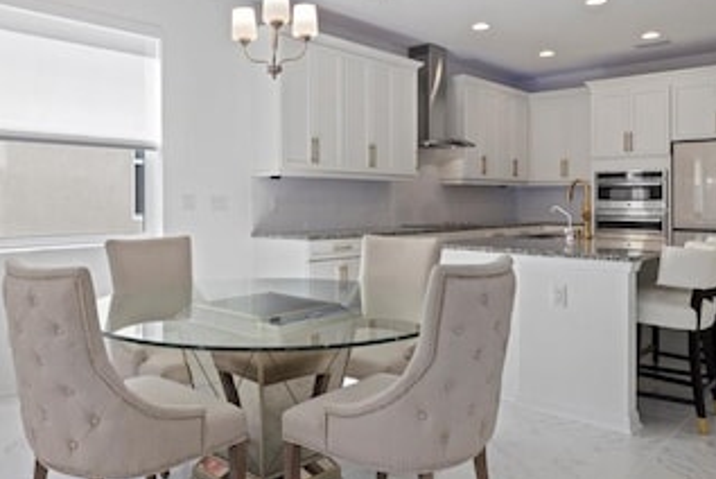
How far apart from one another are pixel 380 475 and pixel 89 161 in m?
2.59

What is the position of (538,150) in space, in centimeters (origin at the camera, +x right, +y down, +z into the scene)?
(207, -106, 750)

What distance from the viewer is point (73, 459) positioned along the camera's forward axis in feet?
5.77

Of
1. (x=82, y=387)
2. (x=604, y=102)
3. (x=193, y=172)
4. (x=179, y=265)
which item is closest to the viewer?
(x=82, y=387)

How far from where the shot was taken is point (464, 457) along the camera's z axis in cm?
193

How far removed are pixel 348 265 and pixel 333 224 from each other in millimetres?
845

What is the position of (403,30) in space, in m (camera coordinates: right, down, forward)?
(0.40, -1.90, 5.66)

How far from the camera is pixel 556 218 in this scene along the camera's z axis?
25.4 ft

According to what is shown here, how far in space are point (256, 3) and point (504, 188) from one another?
14.0ft

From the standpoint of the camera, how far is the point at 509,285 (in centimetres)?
193

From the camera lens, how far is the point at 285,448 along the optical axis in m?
2.06

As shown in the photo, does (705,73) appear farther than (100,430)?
Yes

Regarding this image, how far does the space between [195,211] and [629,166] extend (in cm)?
459

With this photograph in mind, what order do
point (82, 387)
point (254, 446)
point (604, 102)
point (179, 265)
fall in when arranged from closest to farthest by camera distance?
point (82, 387)
point (254, 446)
point (179, 265)
point (604, 102)

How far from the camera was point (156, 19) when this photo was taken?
406 cm

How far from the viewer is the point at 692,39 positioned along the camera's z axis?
6.13 meters

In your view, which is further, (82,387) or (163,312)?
(163,312)

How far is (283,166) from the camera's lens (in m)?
4.57

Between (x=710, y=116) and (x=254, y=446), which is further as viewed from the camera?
(x=710, y=116)

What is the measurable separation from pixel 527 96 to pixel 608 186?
141 cm

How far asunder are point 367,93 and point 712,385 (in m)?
3.13

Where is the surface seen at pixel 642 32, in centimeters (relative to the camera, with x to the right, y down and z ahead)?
(254, -188, 583)

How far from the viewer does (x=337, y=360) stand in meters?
2.53
